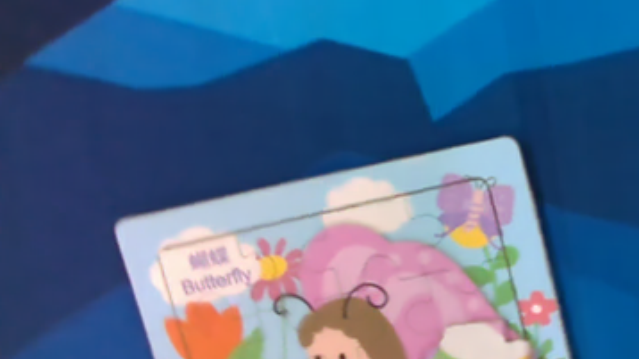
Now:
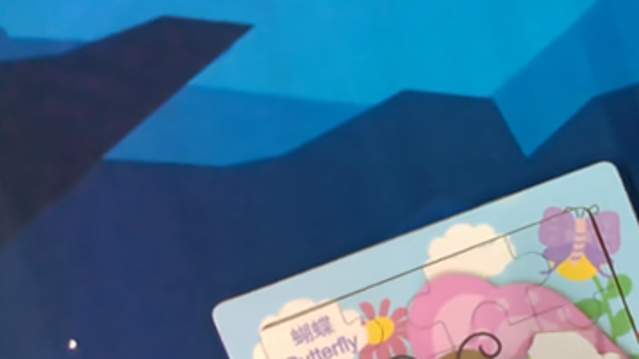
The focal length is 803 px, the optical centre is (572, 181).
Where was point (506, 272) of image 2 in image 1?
[400, 230]
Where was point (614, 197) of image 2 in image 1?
[512, 172]
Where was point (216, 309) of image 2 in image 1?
[119, 226]
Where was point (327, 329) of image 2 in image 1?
[223, 259]
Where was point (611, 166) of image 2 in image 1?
[513, 142]
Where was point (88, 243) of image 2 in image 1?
[2, 145]
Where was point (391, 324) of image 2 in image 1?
[285, 263]
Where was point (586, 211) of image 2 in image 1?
[484, 183]
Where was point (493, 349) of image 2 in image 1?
[380, 300]
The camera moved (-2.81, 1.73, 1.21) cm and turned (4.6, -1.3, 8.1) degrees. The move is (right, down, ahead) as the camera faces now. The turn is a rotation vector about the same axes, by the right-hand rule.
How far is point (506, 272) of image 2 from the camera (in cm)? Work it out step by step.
In image 1: (400, 230)
Lens distortion: small
Corrected for the turn = (400, 230) rotated by (-4.6, 1.3, -8.1) degrees = (431, 317)
Parallax in x = 431 - 506 = -75 px
Pixels from centre = 431 - 572 = -141 px
Depth = (focal length × move right - pixels from centre × move ahead) / parallax = (803 × (-2.81) - (-141) × 1.21) / (-75) = (-2256.43 - (-170.61)) / (-75) = -2085.82 / (-75) = 27.8 cm
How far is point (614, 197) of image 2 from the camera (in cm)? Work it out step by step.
In image 1: (512, 172)
Lens distortion: small
Corrected for the turn = (512, 172) rotated by (-4.6, 1.3, -8.1) degrees = (534, 244)
Parallax in x = 534 - 614 = -80 px
Pixels from centre = 534 - 572 = -38 px
Depth = (focal length × move right - pixels from centre × move ahead) / parallax = (803 × (-2.81) - (-38) × 1.21) / (-80) = (-2256.43 - (-45.98)) / (-80) = -2210.45 / (-80) = 27.6 cm
